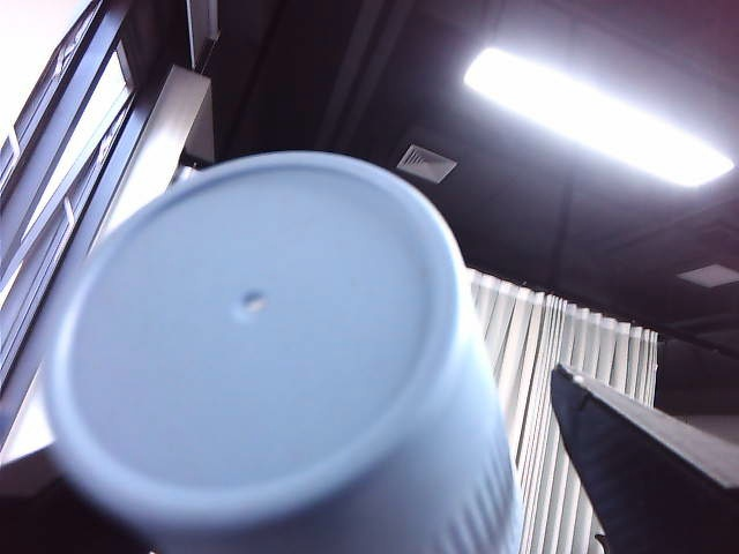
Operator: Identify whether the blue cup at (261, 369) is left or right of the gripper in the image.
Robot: left
